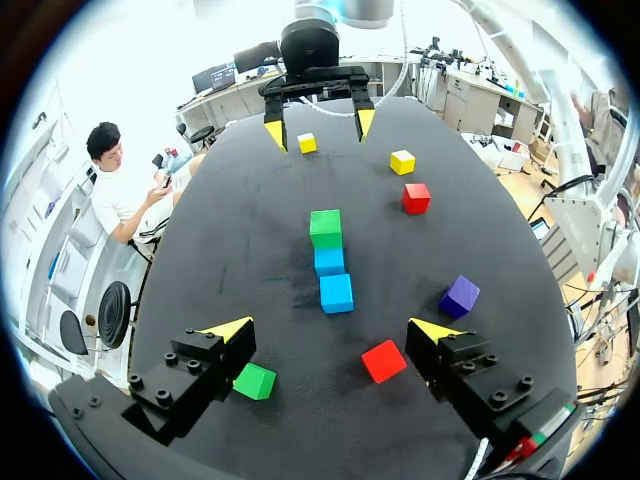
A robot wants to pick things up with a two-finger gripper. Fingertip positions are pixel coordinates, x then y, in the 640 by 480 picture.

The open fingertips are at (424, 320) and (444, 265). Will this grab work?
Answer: No

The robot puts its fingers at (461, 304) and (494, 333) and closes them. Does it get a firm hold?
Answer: No

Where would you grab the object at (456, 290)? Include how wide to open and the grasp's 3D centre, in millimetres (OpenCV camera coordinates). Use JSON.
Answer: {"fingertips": [[437, 287], [473, 313]], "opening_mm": 53, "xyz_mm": [139, 61, 196]}

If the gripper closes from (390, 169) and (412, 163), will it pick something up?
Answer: Yes

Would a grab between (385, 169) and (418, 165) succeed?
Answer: Yes

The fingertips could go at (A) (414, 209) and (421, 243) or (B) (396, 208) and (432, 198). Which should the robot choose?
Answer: B

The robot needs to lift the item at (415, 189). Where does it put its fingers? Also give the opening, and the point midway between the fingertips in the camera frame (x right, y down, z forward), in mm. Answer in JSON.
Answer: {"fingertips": [[397, 203], [431, 202]], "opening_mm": 52, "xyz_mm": [122, -60, 281]}

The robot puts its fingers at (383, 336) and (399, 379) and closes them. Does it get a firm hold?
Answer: Yes

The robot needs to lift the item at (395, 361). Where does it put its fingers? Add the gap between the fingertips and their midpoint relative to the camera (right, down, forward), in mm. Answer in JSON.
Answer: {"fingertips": [[356, 376], [404, 348]], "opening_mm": 53, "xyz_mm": [49, 112, 174]}

